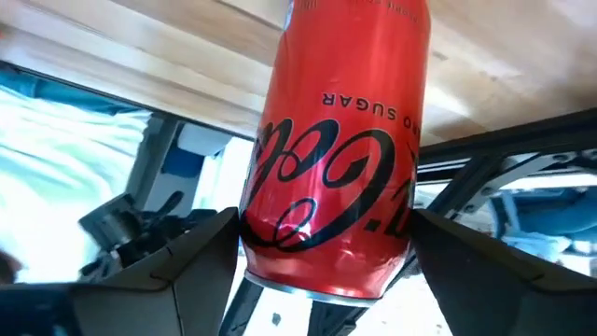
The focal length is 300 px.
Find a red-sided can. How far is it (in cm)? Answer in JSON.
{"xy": [328, 195], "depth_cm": 9.3}
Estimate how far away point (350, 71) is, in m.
0.101
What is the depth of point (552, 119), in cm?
20.7
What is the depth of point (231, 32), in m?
0.184
